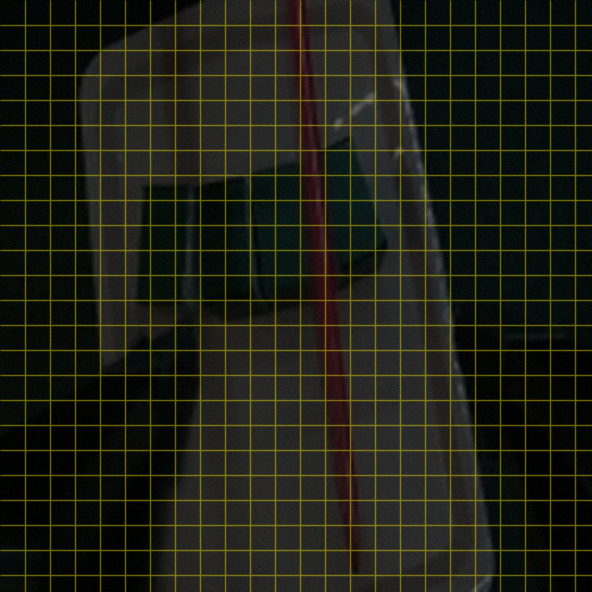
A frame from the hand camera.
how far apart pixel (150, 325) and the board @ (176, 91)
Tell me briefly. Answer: roughly 8.7 cm
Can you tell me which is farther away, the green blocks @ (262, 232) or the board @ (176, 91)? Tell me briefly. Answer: It would be the board.
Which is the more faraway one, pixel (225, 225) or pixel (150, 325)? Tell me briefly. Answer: Probably pixel (150, 325).
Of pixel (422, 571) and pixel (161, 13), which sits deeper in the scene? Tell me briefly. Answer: Pixel (161, 13) is farther.
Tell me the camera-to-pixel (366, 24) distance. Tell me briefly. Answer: Depth: 26.9 cm.
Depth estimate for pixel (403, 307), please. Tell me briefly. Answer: Depth: 25.8 cm.
